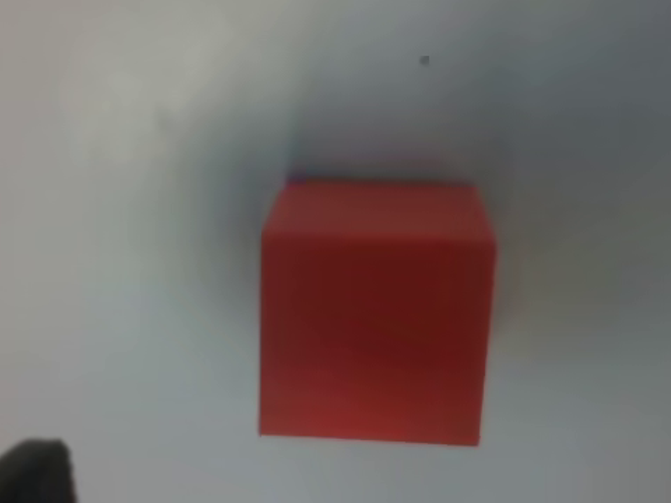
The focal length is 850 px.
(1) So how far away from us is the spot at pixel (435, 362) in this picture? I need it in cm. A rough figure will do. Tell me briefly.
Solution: The spot at pixel (435, 362) appears at a camera distance of 13 centimetres.
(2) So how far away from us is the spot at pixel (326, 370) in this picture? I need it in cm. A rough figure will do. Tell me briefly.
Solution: The spot at pixel (326, 370) appears at a camera distance of 13 centimetres.
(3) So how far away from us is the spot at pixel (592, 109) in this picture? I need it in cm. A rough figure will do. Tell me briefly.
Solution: The spot at pixel (592, 109) appears at a camera distance of 15 centimetres.
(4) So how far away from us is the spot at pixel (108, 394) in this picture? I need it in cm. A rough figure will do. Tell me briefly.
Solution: The spot at pixel (108, 394) appears at a camera distance of 17 centimetres.
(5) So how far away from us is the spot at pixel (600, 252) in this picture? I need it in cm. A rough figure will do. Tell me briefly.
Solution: The spot at pixel (600, 252) appears at a camera distance of 16 centimetres.
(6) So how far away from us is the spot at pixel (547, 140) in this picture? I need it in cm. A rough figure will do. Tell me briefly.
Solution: The spot at pixel (547, 140) appears at a camera distance of 15 centimetres.
